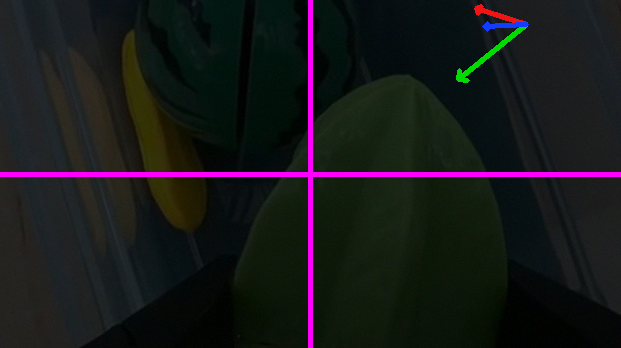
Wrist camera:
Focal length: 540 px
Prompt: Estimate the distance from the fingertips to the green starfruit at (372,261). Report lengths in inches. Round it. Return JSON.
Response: {"value_in": 1}

